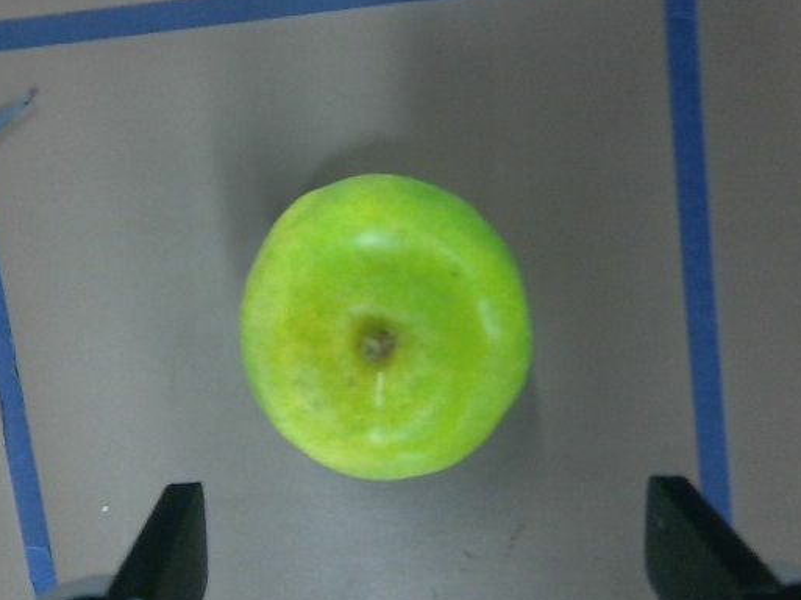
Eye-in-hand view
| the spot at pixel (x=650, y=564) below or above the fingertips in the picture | Below. |
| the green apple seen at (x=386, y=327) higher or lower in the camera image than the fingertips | Higher. |
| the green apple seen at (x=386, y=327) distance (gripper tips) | 4 cm. |
